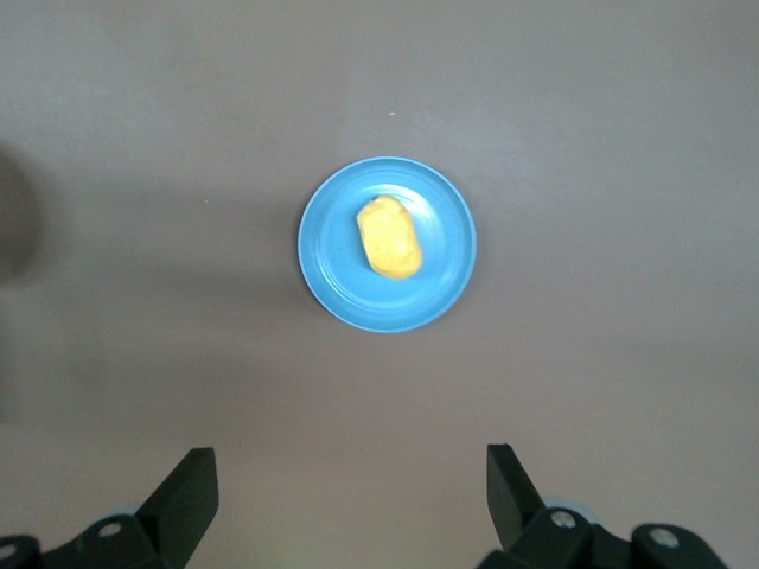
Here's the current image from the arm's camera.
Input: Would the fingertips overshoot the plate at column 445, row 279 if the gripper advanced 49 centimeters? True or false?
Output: true
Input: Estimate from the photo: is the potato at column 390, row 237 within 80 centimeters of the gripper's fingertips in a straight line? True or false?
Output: true
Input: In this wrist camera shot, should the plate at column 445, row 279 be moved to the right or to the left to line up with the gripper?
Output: left
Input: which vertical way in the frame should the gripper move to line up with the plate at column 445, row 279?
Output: up
